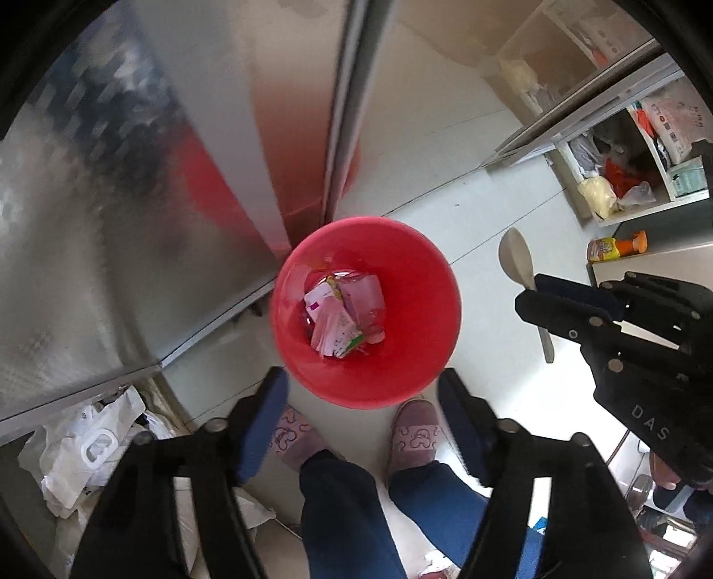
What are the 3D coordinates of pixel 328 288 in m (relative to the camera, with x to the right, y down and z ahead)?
(-0.051, -0.015, 0.433)

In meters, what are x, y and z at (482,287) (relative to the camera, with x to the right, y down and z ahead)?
(0.261, -0.023, 0.541)

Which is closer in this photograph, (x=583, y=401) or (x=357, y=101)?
(x=357, y=101)

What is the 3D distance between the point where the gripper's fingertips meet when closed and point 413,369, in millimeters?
214

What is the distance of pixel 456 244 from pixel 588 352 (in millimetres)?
489

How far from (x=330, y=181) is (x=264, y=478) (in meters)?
0.544

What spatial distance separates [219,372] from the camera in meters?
0.443

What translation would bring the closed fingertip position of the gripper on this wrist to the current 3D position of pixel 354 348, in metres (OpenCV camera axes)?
(-0.010, 0.046, 0.299)

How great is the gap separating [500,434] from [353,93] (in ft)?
0.484

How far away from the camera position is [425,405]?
1.656ft

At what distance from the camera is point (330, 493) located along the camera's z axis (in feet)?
1.115

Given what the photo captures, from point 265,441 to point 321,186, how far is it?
0.582 feet

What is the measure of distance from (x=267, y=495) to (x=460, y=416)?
55.9 centimetres

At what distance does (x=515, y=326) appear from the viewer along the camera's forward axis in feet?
1.825

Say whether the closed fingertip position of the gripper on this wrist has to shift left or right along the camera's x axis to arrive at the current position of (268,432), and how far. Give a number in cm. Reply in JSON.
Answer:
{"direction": "left", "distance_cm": 3.3}

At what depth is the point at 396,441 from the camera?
0.480m

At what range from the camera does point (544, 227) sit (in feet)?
1.957

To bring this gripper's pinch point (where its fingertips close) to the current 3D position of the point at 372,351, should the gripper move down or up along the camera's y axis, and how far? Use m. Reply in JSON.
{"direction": "down", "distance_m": 0.053}

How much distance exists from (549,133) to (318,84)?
498 mm

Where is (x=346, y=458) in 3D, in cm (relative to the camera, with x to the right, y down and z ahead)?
(-2.8, 32.6, 48.5)

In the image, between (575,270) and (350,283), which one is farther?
(575,270)

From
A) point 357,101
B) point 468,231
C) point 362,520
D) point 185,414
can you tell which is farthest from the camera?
point 468,231

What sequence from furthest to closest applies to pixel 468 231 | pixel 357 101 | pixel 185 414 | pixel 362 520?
pixel 468 231 > pixel 185 414 > pixel 362 520 > pixel 357 101

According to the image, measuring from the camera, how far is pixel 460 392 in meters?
0.095

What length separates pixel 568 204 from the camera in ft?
2.077

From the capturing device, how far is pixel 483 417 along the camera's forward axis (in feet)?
0.266

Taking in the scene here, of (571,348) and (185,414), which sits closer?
(185,414)
